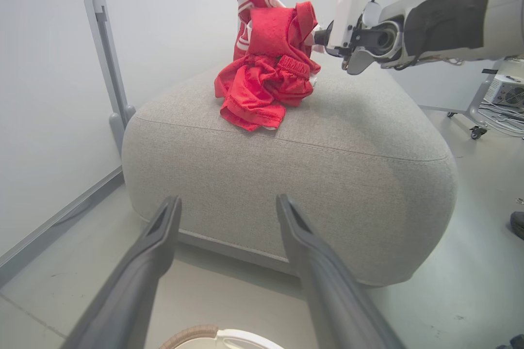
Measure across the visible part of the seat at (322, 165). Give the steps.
Real span ≈ 53.1 cm
Opposite edges: (126, 128), (456, 191)
Span in the image = √((456 - 126)² + (191 - 128)²) = 336 px
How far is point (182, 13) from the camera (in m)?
0.91
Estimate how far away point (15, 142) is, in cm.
46.2
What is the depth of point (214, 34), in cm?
121.6
